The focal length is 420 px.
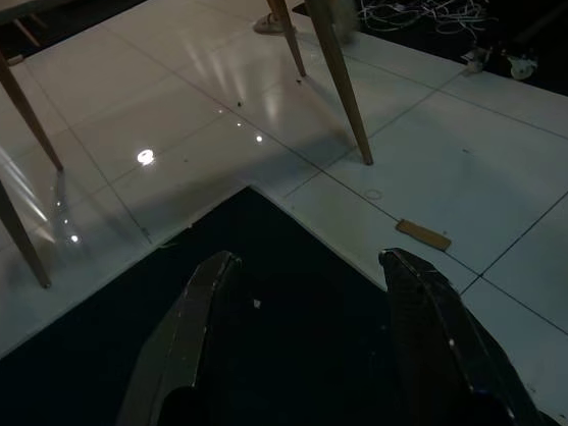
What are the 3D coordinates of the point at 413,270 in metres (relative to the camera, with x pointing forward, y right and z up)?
(0.092, 0.029, -0.013)

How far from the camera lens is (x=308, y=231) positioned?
1136 millimetres

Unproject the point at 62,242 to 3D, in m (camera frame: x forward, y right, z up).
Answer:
(1.286, -0.691, -0.091)

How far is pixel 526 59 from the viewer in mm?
1324

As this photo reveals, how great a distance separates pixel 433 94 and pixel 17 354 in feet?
4.807

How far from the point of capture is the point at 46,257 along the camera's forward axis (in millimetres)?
1255

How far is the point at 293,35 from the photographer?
4.892ft

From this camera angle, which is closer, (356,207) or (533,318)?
(533,318)

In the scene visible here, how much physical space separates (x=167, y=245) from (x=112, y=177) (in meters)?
0.428

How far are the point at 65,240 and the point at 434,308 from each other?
1406 millimetres

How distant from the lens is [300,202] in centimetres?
121.4

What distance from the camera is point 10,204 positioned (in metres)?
1.032

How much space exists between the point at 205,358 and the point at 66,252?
53.23 inches

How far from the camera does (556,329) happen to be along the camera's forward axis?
862 mm

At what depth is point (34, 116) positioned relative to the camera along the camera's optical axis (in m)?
1.373

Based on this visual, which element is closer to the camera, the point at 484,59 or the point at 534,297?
the point at 534,297

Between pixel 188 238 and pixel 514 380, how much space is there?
117.0cm

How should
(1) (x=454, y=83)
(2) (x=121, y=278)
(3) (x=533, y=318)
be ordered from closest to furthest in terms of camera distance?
1. (3) (x=533, y=318)
2. (2) (x=121, y=278)
3. (1) (x=454, y=83)

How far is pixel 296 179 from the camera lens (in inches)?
50.30

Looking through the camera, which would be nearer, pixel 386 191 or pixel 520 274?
pixel 520 274

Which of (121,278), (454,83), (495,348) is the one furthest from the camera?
(454,83)

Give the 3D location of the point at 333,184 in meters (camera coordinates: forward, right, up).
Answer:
(1.236, 0.148, 0.083)

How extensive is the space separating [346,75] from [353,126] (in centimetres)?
15.1
